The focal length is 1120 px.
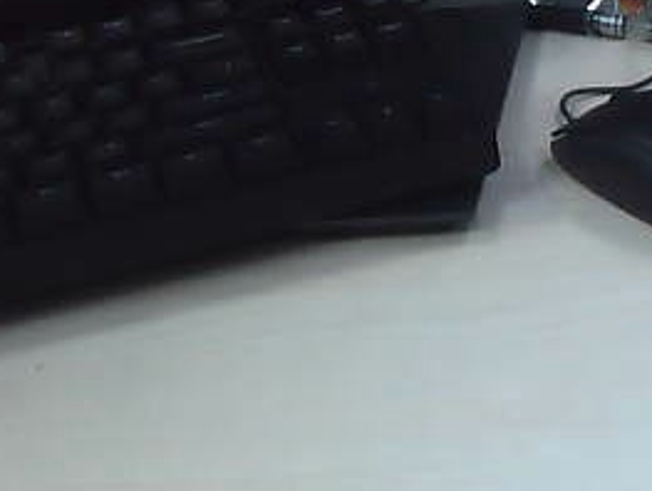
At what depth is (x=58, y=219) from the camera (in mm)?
387

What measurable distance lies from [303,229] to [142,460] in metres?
0.129

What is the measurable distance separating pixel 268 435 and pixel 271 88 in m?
0.149

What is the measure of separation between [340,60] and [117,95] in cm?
8.2

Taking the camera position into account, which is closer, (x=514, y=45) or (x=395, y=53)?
(x=395, y=53)

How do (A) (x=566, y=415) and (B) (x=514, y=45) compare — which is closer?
(A) (x=566, y=415)

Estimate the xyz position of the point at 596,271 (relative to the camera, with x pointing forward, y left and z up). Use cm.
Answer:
(38.0, -9.2, -0.8)

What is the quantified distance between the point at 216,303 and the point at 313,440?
3.45 inches

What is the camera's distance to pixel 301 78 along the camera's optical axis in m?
0.438

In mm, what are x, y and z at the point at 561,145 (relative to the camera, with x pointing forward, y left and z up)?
(438, -91, 40)

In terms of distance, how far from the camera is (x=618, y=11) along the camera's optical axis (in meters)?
0.560

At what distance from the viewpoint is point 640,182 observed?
0.394m

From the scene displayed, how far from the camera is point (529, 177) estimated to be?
44.4 centimetres

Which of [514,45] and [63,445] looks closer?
[63,445]

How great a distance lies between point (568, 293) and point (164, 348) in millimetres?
134

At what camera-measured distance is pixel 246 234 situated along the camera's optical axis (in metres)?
0.401

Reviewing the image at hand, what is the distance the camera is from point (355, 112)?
41.2 cm

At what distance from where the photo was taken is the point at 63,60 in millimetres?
465

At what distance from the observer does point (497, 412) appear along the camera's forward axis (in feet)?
1.061

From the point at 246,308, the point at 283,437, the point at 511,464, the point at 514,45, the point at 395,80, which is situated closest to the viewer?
the point at 511,464

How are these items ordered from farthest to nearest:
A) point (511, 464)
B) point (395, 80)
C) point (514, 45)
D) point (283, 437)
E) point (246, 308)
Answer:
1. point (514, 45)
2. point (395, 80)
3. point (246, 308)
4. point (283, 437)
5. point (511, 464)

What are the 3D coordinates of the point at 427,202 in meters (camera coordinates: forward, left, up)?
(0.415, -0.037, 0.016)

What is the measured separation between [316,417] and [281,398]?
16 millimetres
